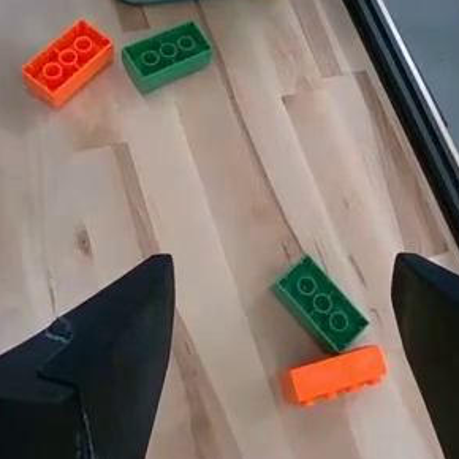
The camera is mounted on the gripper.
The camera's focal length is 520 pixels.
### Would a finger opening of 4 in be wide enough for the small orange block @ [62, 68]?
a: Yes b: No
a

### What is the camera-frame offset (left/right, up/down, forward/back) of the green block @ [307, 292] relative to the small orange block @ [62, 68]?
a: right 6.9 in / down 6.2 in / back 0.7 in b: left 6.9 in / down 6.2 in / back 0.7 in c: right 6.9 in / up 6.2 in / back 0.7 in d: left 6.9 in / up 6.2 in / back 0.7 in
a

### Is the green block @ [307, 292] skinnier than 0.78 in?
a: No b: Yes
a

